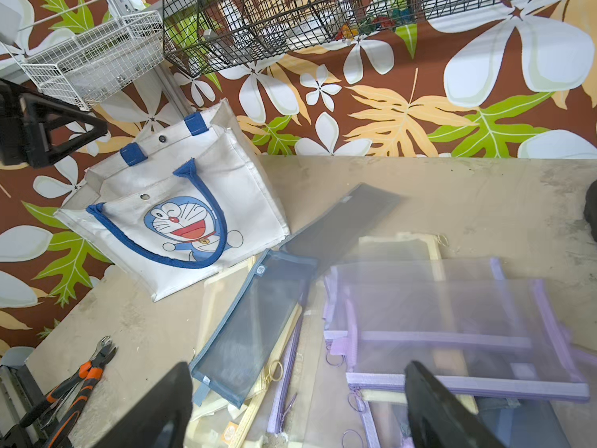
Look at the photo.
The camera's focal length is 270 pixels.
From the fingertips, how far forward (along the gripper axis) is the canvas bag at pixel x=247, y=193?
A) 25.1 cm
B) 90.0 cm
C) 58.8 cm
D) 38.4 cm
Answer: D) 38.4 cm
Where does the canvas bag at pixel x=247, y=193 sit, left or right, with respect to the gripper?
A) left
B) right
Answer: A) left
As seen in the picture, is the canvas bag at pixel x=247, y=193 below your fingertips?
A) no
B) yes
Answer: A) no
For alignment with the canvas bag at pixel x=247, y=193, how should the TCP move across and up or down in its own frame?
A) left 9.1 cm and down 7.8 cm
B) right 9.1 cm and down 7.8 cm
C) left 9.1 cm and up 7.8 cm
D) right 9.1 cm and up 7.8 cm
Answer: A) left 9.1 cm and down 7.8 cm
